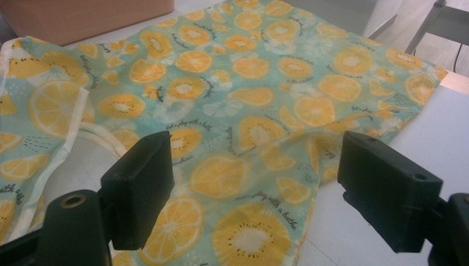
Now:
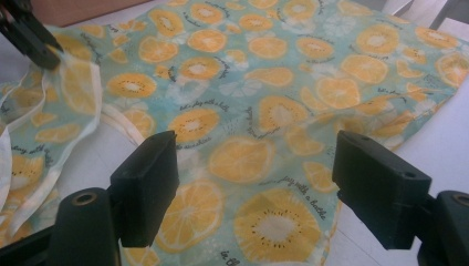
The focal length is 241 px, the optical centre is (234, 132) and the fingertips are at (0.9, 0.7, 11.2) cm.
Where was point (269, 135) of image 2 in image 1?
[247, 153]
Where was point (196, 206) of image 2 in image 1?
[178, 222]
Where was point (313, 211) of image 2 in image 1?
[285, 222]
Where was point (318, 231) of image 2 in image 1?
[288, 240]
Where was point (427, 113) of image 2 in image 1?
[393, 130]
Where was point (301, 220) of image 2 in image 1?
[273, 231]
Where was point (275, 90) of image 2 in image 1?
[256, 110]
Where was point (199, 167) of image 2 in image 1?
[182, 184]
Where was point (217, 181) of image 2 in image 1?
[198, 197]
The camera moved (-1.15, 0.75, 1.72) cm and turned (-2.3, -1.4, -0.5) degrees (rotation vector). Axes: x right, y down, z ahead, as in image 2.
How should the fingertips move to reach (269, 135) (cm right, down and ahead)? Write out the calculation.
In image 1: (247, 153)
Lens distortion: small
With the camera's turn undone = (247, 153) rotated by (2.3, 1.4, 0.5) degrees = (253, 143)
Parallax in x = 253 - 269 = -16 px
Pixels from centre = 253 - 234 = 19 px
Depth = (focal length * move right - pixels from centre * move ahead) / parallax = (241 * (-1.15) - 19 * 1.72) / (-16) = (-277.15 - 32.68) / (-16) = -309.83 / (-16) = 19.4 cm
Right of the camera = (x - centre x) * depth / focal length = (269 - 234) * 19.4 / 241 = 2.8 cm
Down from the camera = (y - centre y) * depth / focal length = (135 - 132) * 19.4 / 241 = 0.2 cm
Offset = (right, down, depth) - fingertips = (2.8, 0.2, 19.4) - (0.9, 0.7, 11.2) = (1.9, -0.5, 8.2) cm
Would the fingertips close on that exact spot? no
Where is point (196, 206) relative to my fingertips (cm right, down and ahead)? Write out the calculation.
In image 1: (178, 222)
Lens distortion: small
With the camera's turn undone = (178, 222) rotated by (2.3, 1.4, 0.5) degrees = (184, 210)
Parallax in x = 184 - 196 = -12 px
Pixels from centre = 184 - 234 = -50 px
Depth = (focal length * move right - pixels from centre * move ahead) / parallax = (241 * (-1.15) - (-50) * 1.72) / (-12) = (-277.15 - (-86)) / (-12) = -191.15 / (-12) = 15.9 cm
Right of the camera = (x - centre x) * depth / focal length = (196 - 234) * 15.9 / 241 = -2.5 cm
Down from the camera = (y - centre y) * depth / focal length = (206 - 132) * 15.9 / 241 = 4.9 cm
Offset = (right, down, depth) - fingertips = (-2.5, 4.9, 15.9) - (0.9, 0.7, 11.2) = (-3.4, 4.2, 4.7) cm
Would the fingertips close on that exact spot? no
